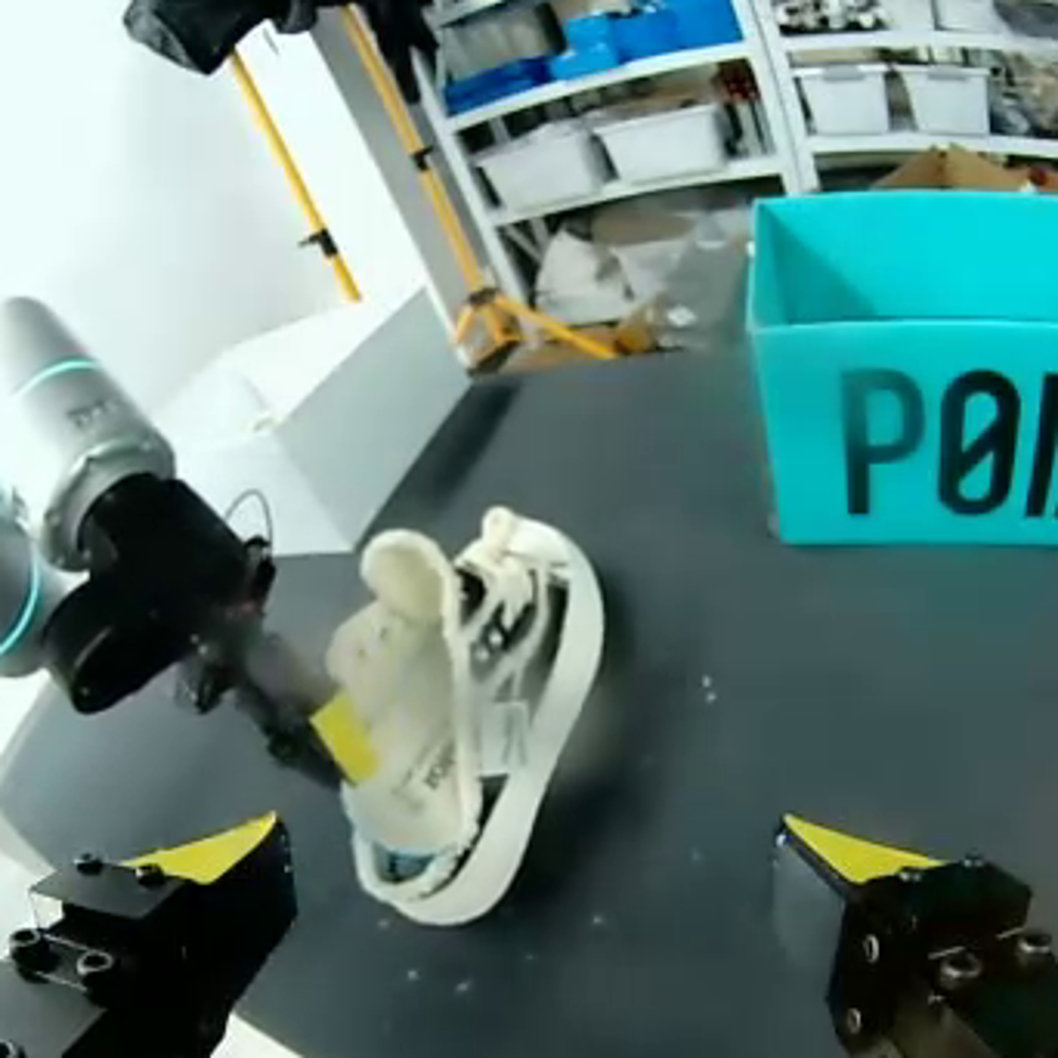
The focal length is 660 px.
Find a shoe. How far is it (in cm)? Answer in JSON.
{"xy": [465, 666], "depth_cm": 30.4}
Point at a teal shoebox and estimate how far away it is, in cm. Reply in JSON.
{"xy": [988, 366], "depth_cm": 26.4}
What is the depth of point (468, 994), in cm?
28.0
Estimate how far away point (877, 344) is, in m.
0.285
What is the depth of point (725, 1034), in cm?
22.9
